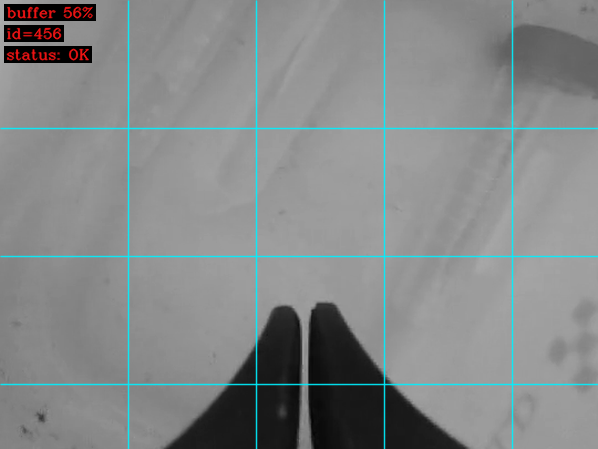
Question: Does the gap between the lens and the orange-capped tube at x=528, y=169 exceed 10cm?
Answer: yes

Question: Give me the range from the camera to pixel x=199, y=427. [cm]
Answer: 7.4

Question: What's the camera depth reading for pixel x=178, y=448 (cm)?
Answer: 6.9

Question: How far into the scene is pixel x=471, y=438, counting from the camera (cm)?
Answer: 22.3

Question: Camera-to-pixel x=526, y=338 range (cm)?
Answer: 21.3

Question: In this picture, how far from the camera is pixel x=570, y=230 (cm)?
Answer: 20.3

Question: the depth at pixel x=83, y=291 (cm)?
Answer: 21.4

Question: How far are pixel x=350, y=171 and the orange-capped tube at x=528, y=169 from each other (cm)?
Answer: 6.5

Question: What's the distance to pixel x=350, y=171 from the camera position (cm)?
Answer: 20.0

